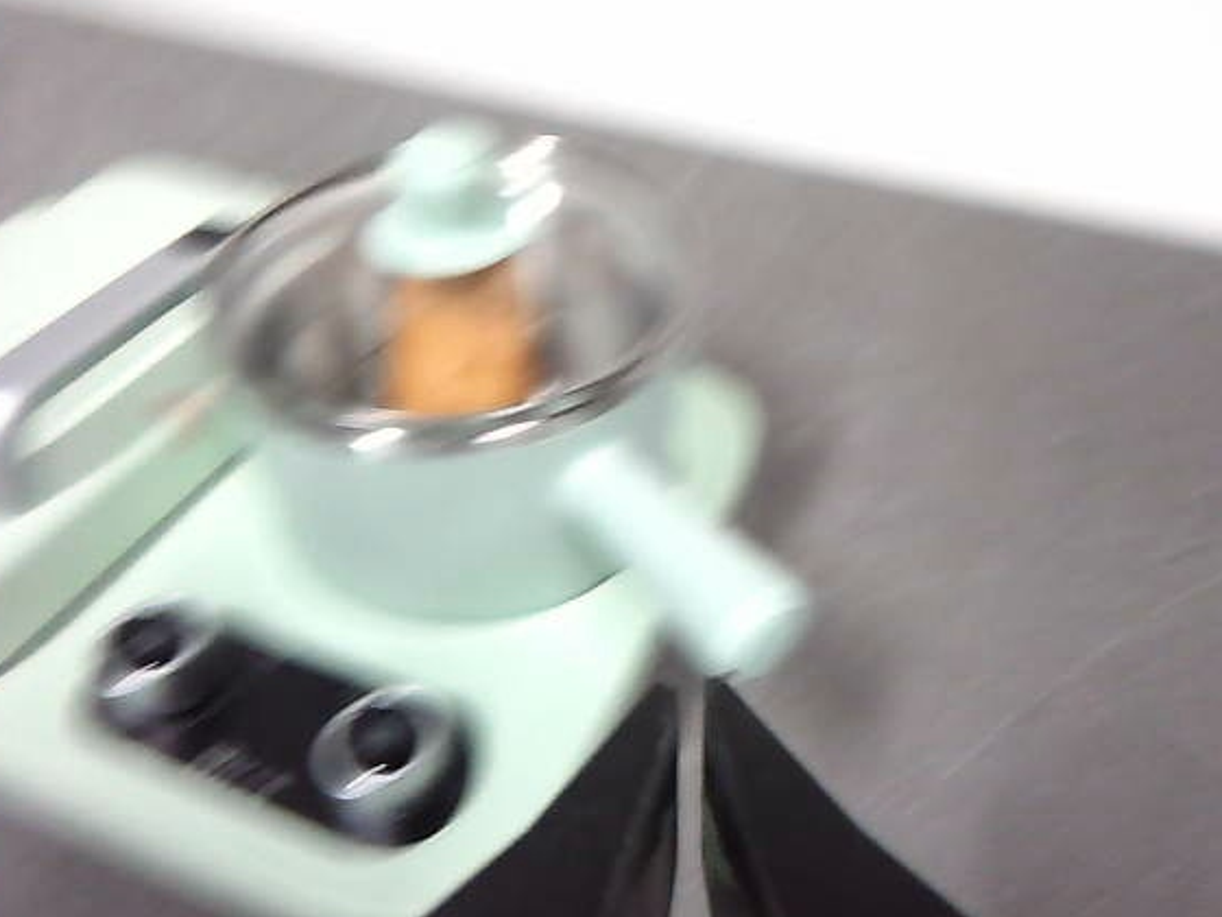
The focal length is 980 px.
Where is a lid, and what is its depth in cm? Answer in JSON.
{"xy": [472, 287], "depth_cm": 31.9}
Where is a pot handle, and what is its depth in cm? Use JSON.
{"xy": [738, 608], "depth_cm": 26.7}
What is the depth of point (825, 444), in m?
0.50
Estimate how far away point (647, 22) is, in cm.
68.8
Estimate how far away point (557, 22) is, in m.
0.71
